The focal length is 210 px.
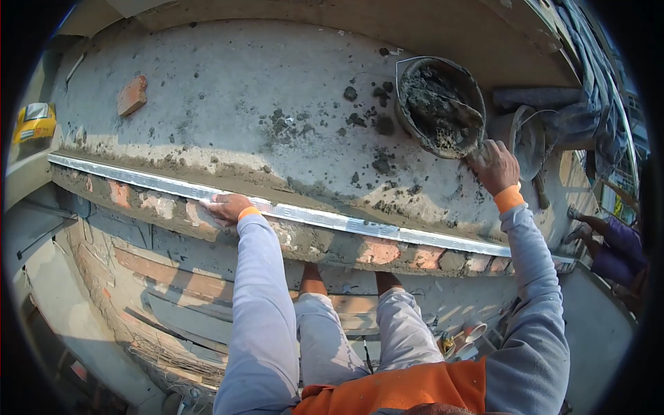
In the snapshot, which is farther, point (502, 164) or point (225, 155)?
point (225, 155)

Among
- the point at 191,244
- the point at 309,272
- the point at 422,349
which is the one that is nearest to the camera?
the point at 422,349

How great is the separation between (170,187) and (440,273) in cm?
88.8

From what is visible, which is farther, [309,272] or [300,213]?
[309,272]

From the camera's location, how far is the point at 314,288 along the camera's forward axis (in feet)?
2.460

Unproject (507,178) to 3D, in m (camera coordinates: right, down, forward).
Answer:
(0.340, -0.057, 0.306)

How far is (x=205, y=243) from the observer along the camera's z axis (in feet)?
3.181

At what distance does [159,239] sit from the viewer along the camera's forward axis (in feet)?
3.044

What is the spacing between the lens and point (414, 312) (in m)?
0.603

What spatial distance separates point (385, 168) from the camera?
23.14 inches

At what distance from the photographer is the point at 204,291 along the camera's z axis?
3.474 feet

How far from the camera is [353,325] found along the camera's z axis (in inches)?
48.29

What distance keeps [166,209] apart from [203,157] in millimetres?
196

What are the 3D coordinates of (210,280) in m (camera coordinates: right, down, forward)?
(-0.710, 0.417, 1.043)

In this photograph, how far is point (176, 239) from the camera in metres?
0.947

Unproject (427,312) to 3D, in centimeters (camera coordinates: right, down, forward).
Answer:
(69.1, 75.8, 130.4)

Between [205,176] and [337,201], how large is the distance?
1.321ft

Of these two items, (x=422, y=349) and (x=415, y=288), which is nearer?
(x=422, y=349)

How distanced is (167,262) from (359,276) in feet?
3.729

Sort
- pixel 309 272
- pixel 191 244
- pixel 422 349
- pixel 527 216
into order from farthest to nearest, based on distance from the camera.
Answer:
pixel 191 244, pixel 309 272, pixel 422 349, pixel 527 216

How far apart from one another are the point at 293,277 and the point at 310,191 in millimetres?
655

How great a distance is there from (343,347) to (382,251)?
1.008ft

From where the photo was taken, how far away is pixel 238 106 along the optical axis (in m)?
0.491
